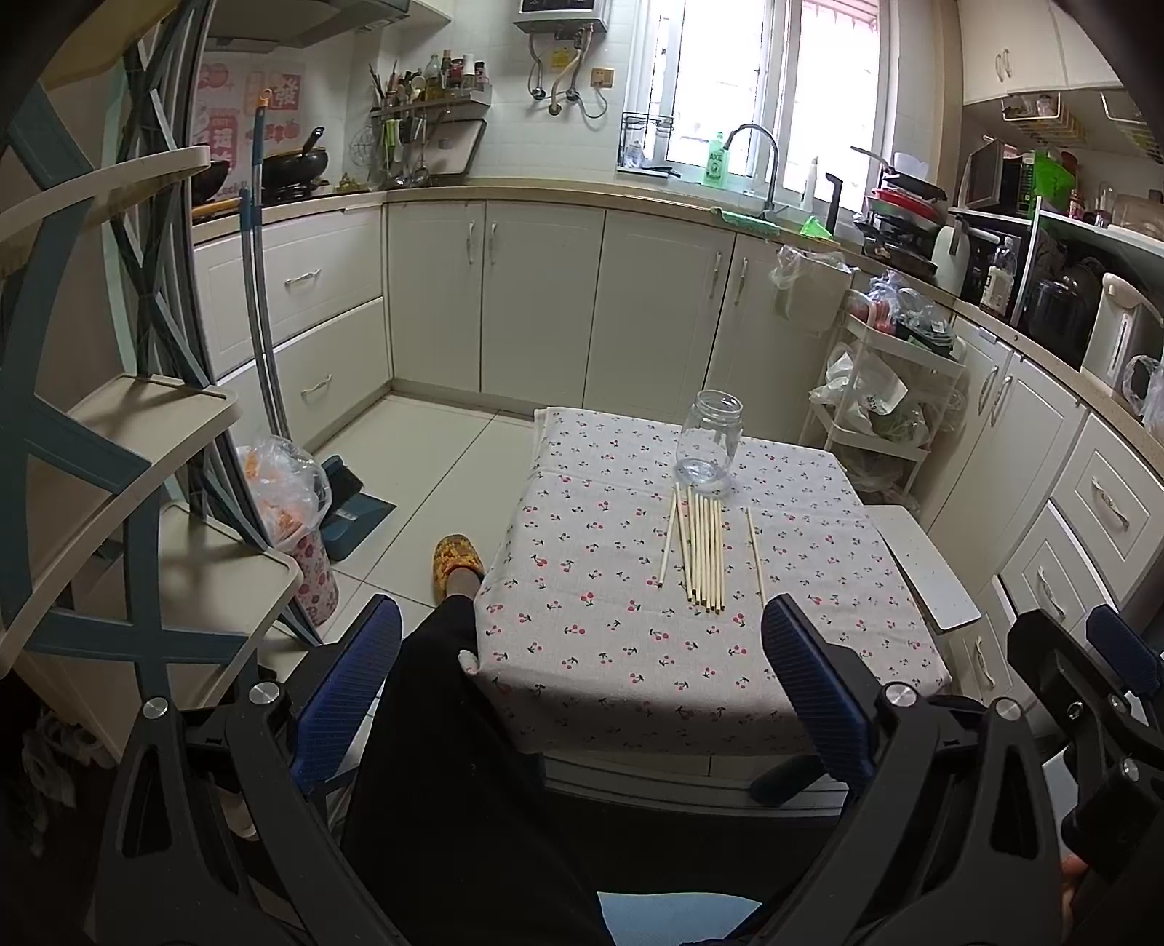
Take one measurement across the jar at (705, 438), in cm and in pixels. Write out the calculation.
Physical size ≈ 8.1 cm
Opposite edges: (681, 430), (736, 449)
Size in pixels = √((736 - 681)² + (449 - 430)²) = 58 px
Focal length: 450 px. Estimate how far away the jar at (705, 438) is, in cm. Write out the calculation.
Depth = focal length · physical size / size in pixels = 450 · 8.1 / 58 = 62.8 cm
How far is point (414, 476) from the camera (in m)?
1.256
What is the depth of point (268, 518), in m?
0.614
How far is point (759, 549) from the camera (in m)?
0.522
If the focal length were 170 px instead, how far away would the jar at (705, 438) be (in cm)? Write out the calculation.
Depth = focal length · physical size / size in pixels = 170 · 8.1 / 58 = 23.7 cm
